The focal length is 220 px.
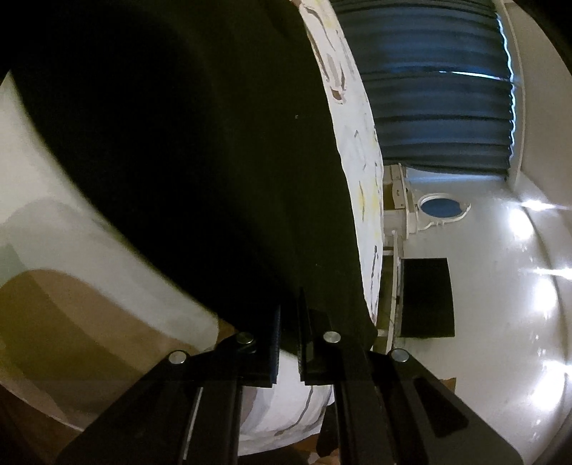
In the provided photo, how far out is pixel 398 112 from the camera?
2.35m

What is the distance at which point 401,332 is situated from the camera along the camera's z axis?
4.956 ft

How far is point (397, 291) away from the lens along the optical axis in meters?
1.81

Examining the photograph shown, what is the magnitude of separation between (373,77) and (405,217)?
73.41 inches

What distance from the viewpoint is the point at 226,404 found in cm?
4.6

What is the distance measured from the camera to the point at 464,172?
252.7 centimetres

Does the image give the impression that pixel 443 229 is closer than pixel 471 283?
No

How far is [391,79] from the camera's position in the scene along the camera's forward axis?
6.675ft

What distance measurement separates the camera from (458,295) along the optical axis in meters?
1.67

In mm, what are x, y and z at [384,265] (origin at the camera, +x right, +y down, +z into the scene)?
(970, 268, 2029)

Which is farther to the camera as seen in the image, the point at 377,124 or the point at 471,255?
the point at 377,124

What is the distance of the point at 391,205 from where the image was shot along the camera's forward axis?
2333 millimetres

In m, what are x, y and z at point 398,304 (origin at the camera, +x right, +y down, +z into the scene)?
(0.988, 0.590, 1.723)

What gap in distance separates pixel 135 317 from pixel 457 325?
232.9cm

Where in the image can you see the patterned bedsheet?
(358,150)

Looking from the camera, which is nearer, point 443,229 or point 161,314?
point 161,314

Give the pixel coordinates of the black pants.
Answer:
(200,150)

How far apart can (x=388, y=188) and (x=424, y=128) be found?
112.8 centimetres

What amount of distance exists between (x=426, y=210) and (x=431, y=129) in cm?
118.6
